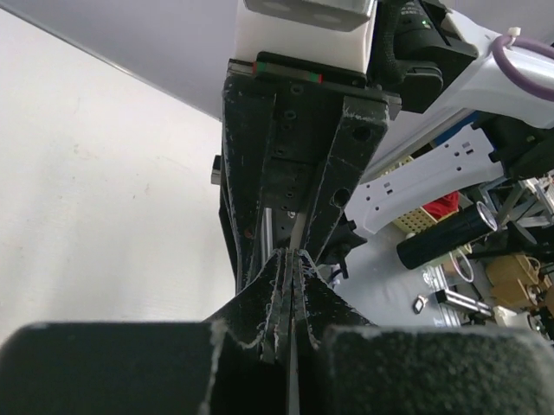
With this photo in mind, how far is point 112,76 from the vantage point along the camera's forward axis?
56.8 centimetres

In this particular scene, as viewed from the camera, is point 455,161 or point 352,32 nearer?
point 352,32

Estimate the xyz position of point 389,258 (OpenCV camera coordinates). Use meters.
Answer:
(0.247, 0.113, 0.816)

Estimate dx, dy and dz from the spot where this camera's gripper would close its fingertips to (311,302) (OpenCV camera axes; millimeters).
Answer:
(2, 3, -60)

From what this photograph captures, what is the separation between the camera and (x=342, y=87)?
0.527 feet

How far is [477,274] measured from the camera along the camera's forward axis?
3.195 metres

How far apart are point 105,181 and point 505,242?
3318 millimetres

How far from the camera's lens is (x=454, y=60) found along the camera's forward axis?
0.230 meters

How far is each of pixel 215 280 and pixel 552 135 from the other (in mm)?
421

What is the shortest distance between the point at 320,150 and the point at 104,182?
0.370 meters

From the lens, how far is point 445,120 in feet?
2.481

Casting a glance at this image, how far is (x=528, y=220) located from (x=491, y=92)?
3694 mm

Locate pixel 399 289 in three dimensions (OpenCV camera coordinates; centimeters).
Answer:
(25.9, 17.3, 78.0)

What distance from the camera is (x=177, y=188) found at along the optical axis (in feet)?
1.770

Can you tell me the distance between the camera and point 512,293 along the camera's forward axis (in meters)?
3.133

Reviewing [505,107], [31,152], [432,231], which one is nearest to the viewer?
[505,107]

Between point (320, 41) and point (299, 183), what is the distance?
71mm

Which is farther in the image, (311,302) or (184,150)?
(184,150)

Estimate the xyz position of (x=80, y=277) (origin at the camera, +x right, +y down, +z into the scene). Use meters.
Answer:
(-0.202, 0.073, 0.395)

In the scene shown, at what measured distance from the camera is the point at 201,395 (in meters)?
0.030

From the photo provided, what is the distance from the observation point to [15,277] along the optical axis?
1.179ft

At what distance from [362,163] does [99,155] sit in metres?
0.411

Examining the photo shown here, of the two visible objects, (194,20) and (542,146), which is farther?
(194,20)

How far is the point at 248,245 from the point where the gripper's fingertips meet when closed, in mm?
47

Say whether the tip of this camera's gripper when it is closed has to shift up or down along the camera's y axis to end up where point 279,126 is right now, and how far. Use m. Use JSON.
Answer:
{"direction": "up", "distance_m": 0.057}

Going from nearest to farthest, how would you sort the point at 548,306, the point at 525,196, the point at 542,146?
the point at 542,146
the point at 548,306
the point at 525,196

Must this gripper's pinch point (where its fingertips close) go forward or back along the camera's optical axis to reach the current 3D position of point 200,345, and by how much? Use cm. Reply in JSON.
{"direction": "back", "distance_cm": 11.6}
